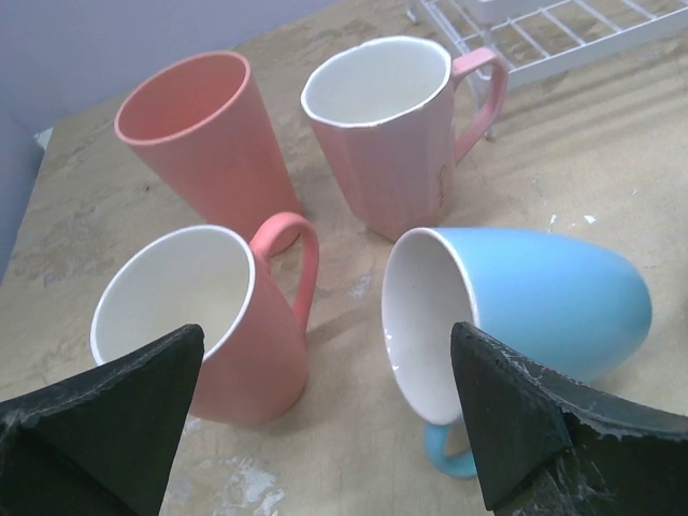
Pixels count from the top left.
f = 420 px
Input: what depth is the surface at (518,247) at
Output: That's 168 millimeters.
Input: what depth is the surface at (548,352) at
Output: That's 153 millimeters.
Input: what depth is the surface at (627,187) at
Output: That's 278 millimeters.
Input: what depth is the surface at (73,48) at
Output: That's 534 millimeters.
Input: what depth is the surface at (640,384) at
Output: That's 211 millimeters.
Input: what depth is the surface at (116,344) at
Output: That's 193 millimeters.
